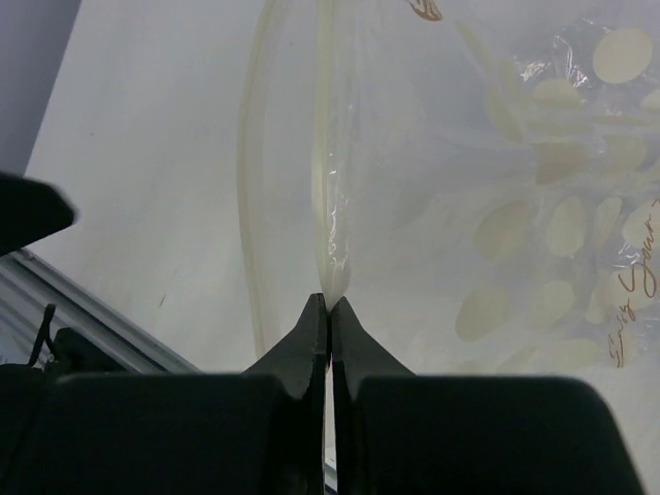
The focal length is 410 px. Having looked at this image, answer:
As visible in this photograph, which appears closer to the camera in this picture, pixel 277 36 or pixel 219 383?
pixel 219 383

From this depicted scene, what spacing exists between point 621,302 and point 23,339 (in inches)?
25.70

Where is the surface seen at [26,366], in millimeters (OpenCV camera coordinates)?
(-286, 106, 370)

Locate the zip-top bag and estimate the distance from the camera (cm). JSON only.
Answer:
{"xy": [536, 206], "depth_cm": 30.8}

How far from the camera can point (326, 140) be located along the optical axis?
0.371 meters

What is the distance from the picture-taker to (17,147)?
0.543 metres

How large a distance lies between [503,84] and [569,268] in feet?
0.505

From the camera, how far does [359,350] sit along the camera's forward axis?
0.092 m

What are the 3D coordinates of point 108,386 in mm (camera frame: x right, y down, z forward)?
(-19, 11, 33)

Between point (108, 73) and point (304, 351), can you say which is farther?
point (108, 73)

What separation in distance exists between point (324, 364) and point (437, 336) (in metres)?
0.267

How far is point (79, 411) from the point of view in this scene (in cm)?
3.2

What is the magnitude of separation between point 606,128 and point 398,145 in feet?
0.506

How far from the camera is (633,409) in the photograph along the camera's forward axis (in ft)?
0.938

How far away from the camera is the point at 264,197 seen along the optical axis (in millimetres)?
397

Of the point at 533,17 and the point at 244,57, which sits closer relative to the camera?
the point at 533,17

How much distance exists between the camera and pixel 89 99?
489mm

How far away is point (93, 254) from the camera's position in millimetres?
479
